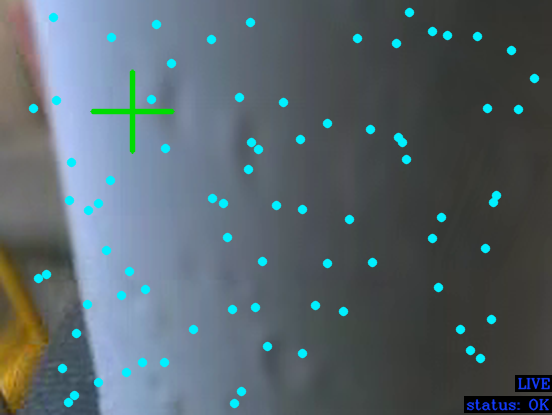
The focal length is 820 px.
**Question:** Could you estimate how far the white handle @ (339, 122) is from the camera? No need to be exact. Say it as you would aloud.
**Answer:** two inches

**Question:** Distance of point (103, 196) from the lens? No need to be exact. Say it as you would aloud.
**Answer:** two inches

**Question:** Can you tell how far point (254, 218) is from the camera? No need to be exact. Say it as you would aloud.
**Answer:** two inches

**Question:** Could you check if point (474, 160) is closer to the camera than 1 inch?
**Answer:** nope

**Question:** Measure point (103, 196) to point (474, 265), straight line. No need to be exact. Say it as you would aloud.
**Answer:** one inch

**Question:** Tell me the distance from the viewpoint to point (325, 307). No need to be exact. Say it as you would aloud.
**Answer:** two inches

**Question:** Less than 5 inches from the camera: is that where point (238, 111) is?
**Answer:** yep

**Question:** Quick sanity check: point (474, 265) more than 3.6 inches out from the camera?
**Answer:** nope

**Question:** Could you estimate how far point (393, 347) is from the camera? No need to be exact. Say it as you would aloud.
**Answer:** two inches

